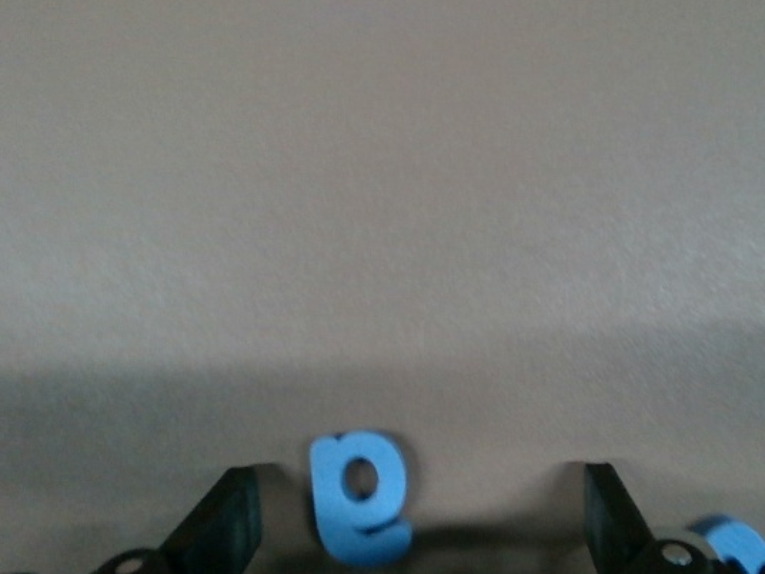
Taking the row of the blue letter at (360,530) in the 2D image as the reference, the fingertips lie above it.
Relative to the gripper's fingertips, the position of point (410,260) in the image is higher.
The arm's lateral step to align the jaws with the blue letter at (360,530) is 15 mm to the left.
